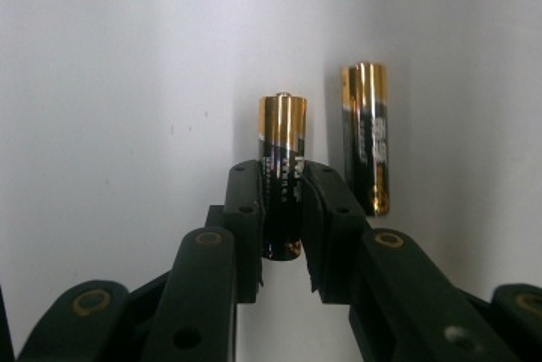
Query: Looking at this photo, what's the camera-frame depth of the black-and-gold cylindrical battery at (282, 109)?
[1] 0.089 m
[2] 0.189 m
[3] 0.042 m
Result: 1
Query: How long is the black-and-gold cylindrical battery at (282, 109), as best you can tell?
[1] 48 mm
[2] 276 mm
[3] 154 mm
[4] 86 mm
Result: 1
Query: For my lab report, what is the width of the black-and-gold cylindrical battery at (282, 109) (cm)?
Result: 1.1 cm
